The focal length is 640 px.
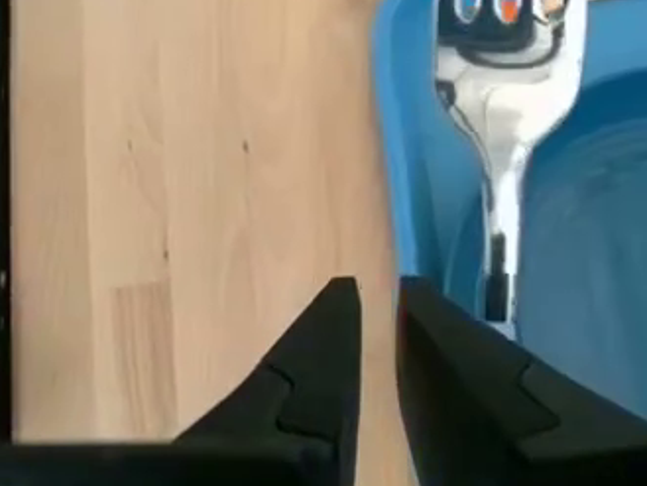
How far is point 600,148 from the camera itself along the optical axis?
1.101 feet

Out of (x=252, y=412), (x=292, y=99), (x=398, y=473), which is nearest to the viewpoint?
(x=252, y=412)

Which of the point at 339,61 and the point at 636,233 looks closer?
the point at 636,233

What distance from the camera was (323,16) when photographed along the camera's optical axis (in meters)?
0.374

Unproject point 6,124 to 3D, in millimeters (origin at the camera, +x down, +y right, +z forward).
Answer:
(-72, -194, 384)

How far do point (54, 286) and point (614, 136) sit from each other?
0.317m

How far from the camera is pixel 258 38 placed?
0.377m

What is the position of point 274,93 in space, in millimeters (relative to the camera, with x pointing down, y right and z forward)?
(-87, -29, 369)

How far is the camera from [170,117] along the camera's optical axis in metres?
0.373

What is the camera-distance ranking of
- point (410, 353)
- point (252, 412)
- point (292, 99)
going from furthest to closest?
1. point (292, 99)
2. point (410, 353)
3. point (252, 412)

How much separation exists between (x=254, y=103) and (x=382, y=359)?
0.161 metres

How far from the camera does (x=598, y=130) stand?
1.099ft

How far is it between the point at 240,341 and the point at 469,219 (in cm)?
13.7

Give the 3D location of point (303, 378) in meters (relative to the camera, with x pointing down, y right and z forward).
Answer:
(0.015, -0.002, 0.073)

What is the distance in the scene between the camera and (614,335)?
32.3cm

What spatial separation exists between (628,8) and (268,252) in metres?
0.243

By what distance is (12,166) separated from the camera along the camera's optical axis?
0.378 m

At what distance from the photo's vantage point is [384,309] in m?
0.343

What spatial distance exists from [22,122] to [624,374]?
14.28 inches

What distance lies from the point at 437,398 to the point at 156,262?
11.72 inches

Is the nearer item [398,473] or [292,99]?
[398,473]

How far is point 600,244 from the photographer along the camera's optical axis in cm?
33.1

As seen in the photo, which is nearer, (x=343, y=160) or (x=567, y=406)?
(x=567, y=406)
